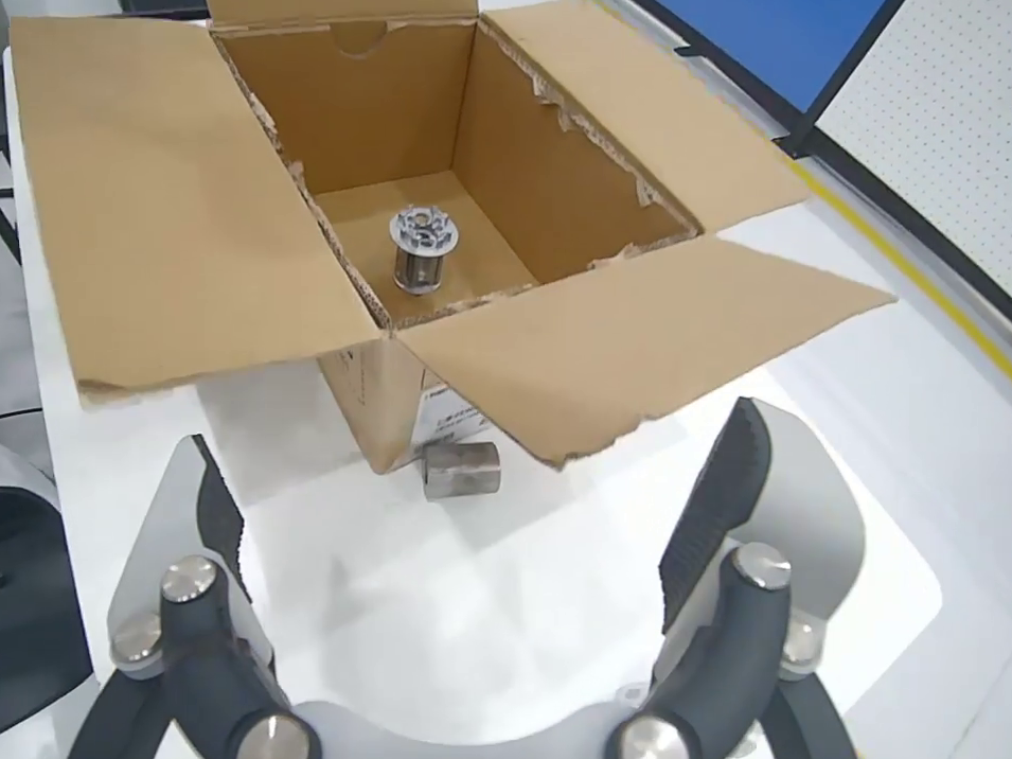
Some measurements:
[request] Tell me how wide the short metal cylinder is.
[reply] 54mm
[request] Give the depth of the short metal cylinder relative to the camera.
[reply] 354mm
